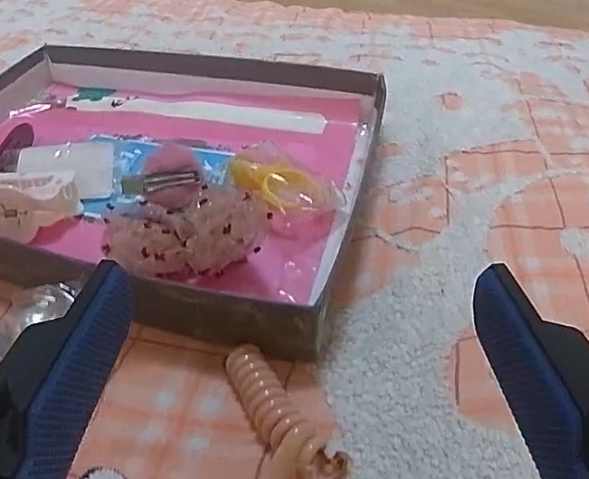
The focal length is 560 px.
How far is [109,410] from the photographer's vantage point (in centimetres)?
22.6

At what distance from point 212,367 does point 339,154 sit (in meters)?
0.185

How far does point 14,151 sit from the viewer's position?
0.341 meters

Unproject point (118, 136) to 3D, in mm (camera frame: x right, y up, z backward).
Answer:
(-131, 73, -391)

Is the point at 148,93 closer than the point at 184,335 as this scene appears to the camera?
No

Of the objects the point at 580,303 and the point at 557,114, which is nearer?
the point at 580,303

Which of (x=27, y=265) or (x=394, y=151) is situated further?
(x=394, y=151)

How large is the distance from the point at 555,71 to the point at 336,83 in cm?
25.1

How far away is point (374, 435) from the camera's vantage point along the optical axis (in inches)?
8.51

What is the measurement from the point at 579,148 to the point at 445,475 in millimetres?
282

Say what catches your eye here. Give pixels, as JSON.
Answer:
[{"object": "beige spiral hair tie", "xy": [275, 409]}]

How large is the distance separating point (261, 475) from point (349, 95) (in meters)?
0.284

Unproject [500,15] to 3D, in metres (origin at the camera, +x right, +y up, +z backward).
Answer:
(0.261, 0.271, -0.621)

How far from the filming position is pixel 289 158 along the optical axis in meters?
0.345

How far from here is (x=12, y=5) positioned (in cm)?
64.2

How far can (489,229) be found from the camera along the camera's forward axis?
12.22 inches

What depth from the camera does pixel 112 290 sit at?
0.108 meters

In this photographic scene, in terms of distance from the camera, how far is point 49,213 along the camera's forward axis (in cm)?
30.2
